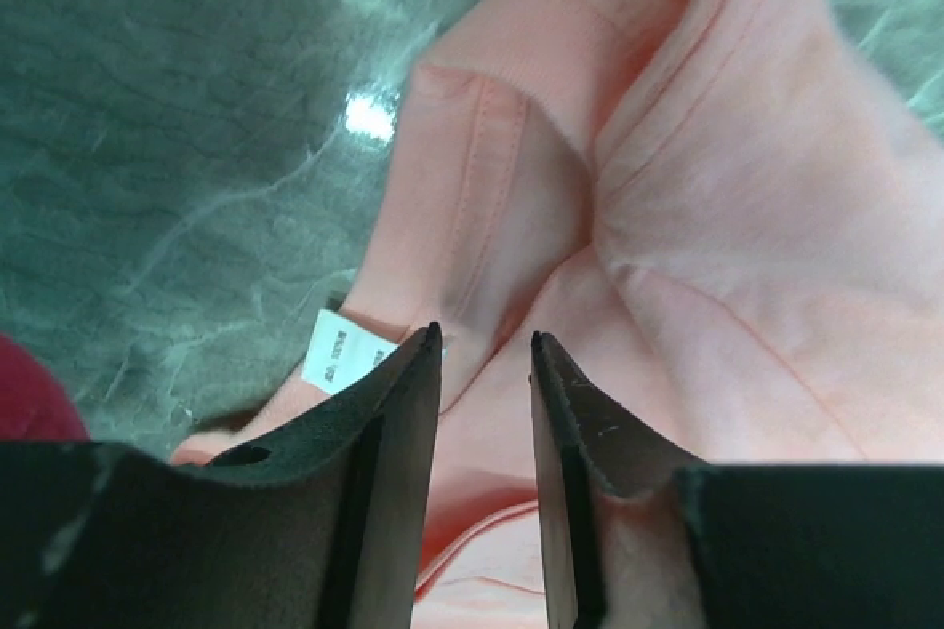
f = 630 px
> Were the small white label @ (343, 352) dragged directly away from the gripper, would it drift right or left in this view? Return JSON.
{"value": "left"}
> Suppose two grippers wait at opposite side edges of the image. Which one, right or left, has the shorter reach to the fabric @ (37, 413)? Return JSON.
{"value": "left"}
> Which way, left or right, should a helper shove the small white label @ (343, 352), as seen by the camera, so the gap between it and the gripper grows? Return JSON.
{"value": "left"}
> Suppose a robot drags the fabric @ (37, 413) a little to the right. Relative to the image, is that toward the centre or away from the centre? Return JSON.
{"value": "toward the centre"}
